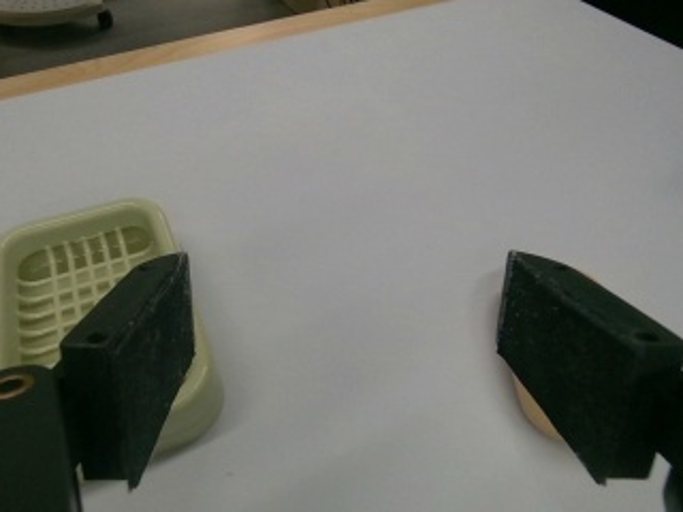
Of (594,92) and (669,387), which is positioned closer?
(669,387)

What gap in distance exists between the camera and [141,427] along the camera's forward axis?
0.233 ft

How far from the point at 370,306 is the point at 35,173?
234 mm

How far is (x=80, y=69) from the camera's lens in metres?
0.38

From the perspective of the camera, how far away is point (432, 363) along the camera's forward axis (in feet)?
0.75

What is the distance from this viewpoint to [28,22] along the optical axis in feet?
4.39

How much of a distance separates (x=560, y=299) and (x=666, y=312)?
22.6cm

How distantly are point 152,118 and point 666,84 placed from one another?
42.9 cm

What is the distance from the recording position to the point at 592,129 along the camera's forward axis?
36.9 cm

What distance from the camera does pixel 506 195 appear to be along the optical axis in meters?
0.31

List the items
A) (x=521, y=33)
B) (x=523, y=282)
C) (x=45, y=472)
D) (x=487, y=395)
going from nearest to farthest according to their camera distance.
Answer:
(x=45, y=472), (x=523, y=282), (x=487, y=395), (x=521, y=33)

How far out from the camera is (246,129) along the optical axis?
33.4 cm

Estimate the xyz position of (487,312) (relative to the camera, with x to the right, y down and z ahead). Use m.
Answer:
(0.076, 0.030, 0.252)

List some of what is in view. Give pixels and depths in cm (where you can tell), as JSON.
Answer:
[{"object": "dish", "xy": [82, 269], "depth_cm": 22.6}, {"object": "soap bar", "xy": [532, 412]}]

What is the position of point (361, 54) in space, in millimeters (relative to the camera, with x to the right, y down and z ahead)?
(17, -180, 415)

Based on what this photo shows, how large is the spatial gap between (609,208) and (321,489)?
252mm

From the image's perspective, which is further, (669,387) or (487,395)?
(487,395)

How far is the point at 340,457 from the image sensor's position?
197mm
